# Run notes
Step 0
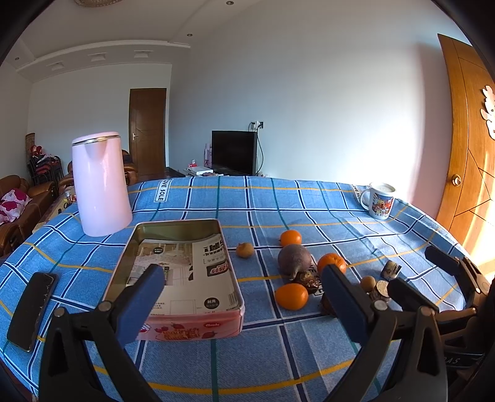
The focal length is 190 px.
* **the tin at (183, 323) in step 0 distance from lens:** 0.15 m.
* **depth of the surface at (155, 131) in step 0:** 3.80 m.
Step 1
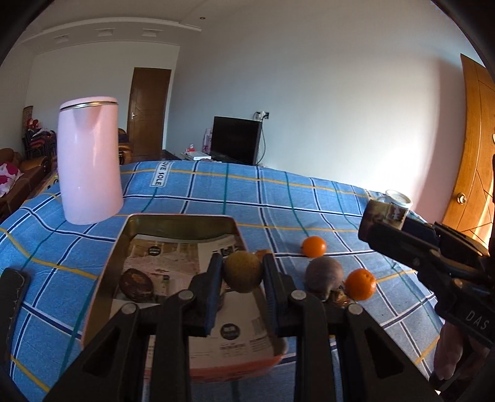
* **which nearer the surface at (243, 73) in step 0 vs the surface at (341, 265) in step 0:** The surface at (341, 265) in step 0.
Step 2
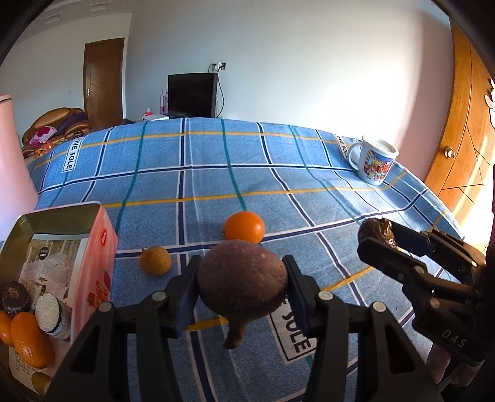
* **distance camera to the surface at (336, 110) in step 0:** 1.14 m.
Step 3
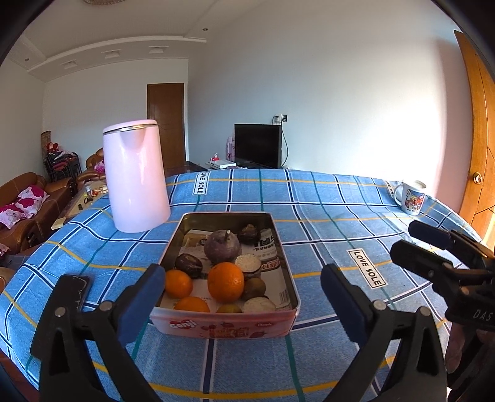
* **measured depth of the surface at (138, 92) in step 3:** 3.02 m.
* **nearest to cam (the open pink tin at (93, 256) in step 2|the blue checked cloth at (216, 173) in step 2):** The open pink tin.
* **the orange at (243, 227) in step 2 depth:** 0.18 m.
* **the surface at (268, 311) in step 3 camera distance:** 0.16 m.
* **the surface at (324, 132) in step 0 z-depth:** 1.28 m.
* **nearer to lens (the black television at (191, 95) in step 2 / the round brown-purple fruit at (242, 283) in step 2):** The round brown-purple fruit.
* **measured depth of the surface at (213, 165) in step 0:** 2.29 m.
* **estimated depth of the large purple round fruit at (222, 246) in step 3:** 0.25 m.
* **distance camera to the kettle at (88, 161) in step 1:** 0.22 m.
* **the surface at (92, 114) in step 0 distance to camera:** 2.61 m.
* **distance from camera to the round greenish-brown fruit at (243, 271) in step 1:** 0.11 m.
